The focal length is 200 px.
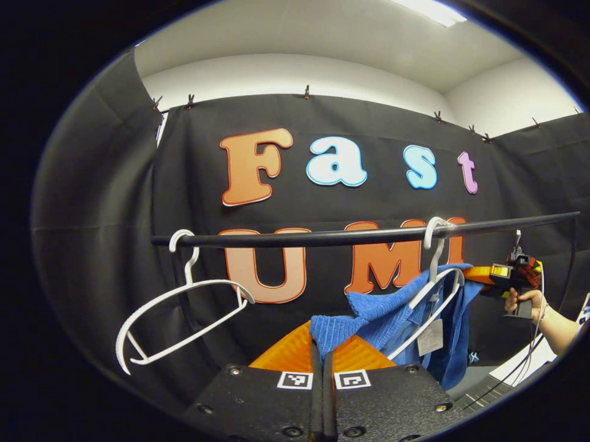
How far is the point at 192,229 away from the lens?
0.609 metres

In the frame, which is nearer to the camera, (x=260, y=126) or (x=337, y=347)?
(x=337, y=347)

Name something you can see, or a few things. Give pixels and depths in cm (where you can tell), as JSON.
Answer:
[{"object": "black rail", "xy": [361, 236], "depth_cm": 18.8}, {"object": "empty white hanger", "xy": [181, 319]}, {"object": "blue knitted garment", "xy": [381, 319]}]

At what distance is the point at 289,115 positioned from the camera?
0.670 m

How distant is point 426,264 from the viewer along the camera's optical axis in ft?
2.218

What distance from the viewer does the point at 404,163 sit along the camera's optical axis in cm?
69.3

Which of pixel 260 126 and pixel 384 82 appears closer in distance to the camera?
pixel 260 126

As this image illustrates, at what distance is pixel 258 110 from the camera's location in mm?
660

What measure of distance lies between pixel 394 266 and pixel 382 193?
0.321 metres

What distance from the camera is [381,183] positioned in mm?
675

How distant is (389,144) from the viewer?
0.697m

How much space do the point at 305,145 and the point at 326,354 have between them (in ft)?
2.277

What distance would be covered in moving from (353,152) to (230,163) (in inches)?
17.56

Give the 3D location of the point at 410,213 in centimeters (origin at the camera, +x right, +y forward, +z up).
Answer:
(45.1, 67.7, 3.7)

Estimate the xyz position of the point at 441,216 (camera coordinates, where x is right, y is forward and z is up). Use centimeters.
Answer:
(63.7, 68.7, 2.7)

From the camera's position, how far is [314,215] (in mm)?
634

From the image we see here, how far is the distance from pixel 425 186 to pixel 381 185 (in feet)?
0.761

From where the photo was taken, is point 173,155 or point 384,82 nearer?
point 173,155
